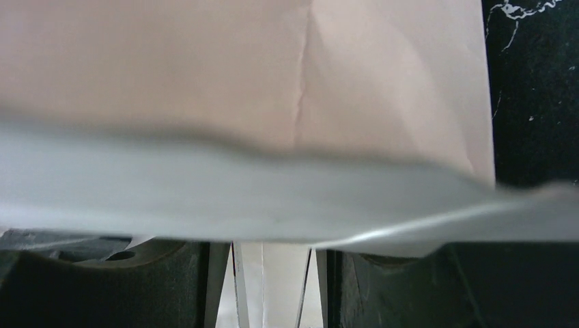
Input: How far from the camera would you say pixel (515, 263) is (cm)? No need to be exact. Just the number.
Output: 3
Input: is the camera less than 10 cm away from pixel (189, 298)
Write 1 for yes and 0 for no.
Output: 1
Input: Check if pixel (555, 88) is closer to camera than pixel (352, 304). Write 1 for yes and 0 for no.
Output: 0
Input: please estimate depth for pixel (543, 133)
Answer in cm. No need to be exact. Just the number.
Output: 13
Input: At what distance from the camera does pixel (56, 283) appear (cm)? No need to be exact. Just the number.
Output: 4
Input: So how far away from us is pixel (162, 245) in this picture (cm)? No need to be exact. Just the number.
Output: 8
